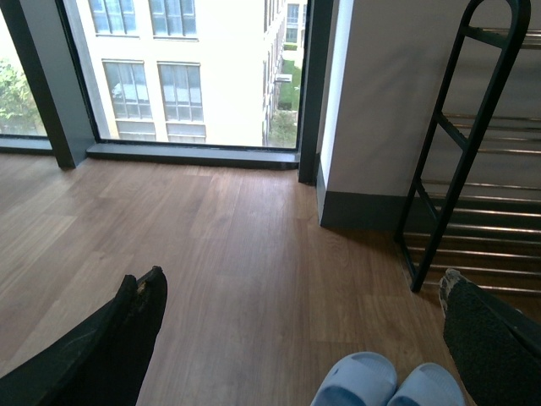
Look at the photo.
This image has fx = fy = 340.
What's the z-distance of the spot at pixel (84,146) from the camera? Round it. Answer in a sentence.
The camera depth at the spot at pixel (84,146) is 128 centimeters.
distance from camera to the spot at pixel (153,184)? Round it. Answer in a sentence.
The camera depth at the spot at pixel (153,184) is 112 centimeters.
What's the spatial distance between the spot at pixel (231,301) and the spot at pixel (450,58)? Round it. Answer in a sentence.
A string stretched from the spot at pixel (231,301) to the spot at pixel (450,58) would measure 62 centimeters.
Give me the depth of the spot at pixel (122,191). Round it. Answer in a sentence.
Looking through the camera, the spot at pixel (122,191) is about 109 centimeters away.
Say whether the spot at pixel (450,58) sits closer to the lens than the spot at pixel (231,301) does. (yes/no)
Yes
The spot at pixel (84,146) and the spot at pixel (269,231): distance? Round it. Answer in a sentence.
The real-world distance between the spot at pixel (84,146) and the spot at pixel (269,231) is approximately 85 centimeters.
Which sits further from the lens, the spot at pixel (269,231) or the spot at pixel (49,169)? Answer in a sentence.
Ranking the spot at pixel (49,169) and the spot at pixel (269,231) by depth, the farther comes out as the spot at pixel (49,169).
